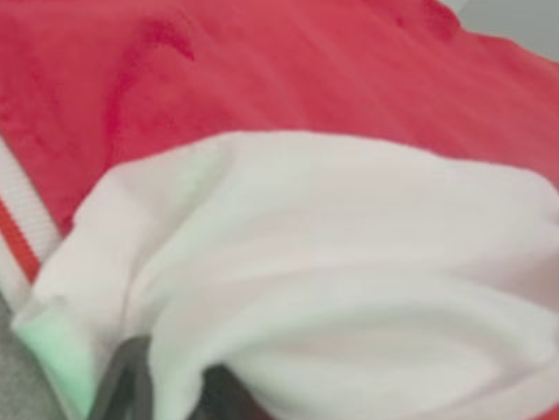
- the spot at pixel (x=109, y=51) z-depth: 5.0 inches
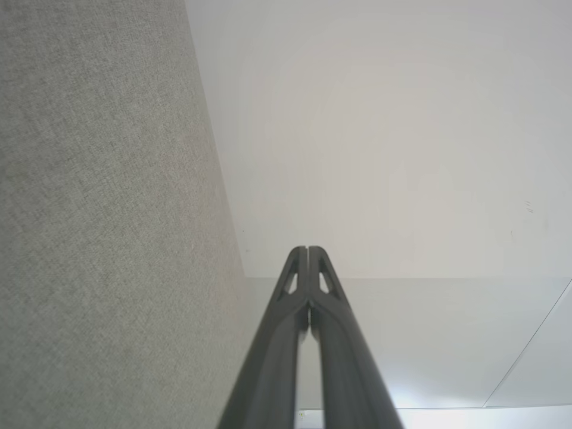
- the spot at pixel (x=133, y=249) z-depth: 8.2 inches
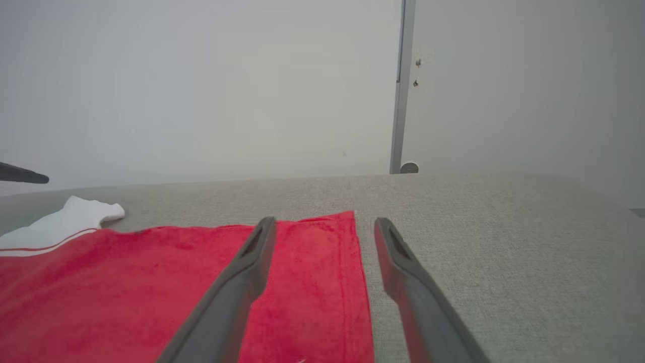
- the spot at pixel (x=409, y=227) z-depth: 10.0 inches
